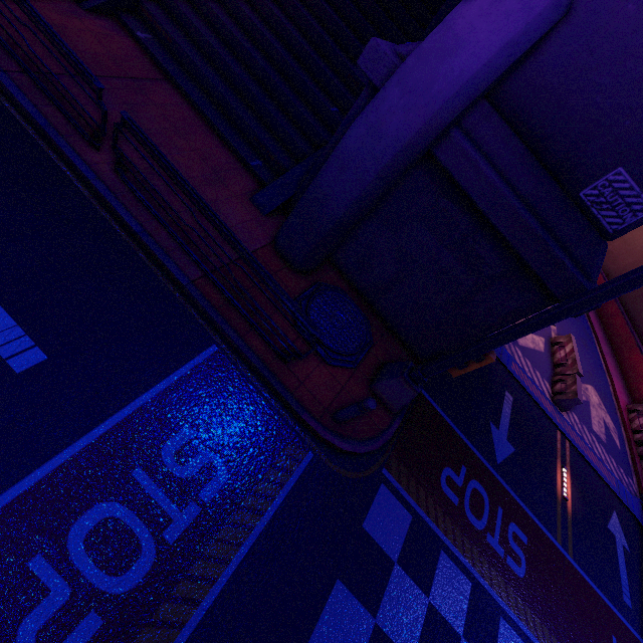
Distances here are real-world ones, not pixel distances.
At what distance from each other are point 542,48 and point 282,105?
6194mm

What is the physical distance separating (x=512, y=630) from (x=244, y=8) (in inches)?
636

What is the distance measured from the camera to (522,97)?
5.33 metres

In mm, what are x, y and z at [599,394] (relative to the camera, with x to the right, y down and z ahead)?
(13427, 3521, 15539)

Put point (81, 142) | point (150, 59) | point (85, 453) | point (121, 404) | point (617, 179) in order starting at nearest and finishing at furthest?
point (85, 453) < point (121, 404) < point (617, 179) < point (81, 142) < point (150, 59)

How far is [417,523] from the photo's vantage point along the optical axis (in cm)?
640

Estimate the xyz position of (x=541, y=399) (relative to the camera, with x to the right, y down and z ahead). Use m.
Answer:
(8.00, 2.84, 11.71)

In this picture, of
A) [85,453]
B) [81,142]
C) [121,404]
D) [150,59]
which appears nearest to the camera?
[85,453]

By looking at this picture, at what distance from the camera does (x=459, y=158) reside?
560cm

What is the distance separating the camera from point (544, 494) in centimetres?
922

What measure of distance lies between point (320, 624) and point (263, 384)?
12.0ft

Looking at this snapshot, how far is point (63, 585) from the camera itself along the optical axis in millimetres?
3518

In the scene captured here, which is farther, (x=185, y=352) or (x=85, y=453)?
(x=185, y=352)

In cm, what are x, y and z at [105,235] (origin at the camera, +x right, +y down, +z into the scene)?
(-375, -150, 560)

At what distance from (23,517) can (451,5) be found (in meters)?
11.8

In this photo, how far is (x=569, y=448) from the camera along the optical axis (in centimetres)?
1133

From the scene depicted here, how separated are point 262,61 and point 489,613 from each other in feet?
45.9

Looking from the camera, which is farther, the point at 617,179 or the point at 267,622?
the point at 617,179

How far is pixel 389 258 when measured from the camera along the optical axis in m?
7.54

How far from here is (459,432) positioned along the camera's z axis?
8.42 meters

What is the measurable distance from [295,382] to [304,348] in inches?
31.6

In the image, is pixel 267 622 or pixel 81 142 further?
pixel 81 142

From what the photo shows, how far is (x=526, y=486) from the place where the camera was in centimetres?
895
